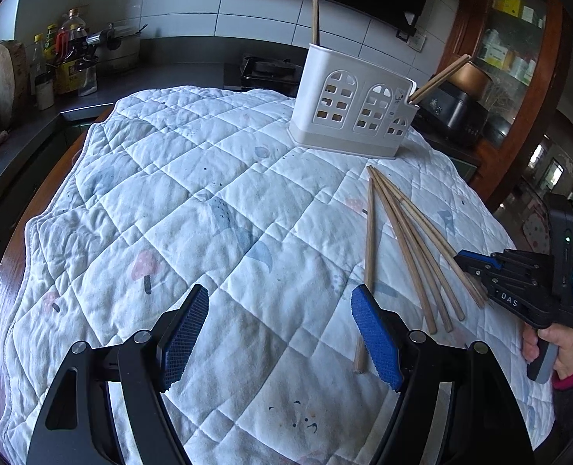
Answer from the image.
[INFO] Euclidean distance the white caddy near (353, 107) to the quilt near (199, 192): 9.1 inches
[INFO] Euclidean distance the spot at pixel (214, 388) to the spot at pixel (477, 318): 10.2 inches
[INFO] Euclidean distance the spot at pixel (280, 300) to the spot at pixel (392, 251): 5.0 inches
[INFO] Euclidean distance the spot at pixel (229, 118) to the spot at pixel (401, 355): 14.8 inches
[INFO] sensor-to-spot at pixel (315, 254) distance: 7.8 inches
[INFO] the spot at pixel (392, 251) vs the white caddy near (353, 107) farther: the white caddy near (353, 107)
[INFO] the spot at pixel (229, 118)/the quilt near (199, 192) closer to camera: the quilt near (199, 192)
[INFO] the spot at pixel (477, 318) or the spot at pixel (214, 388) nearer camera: the spot at pixel (214, 388)
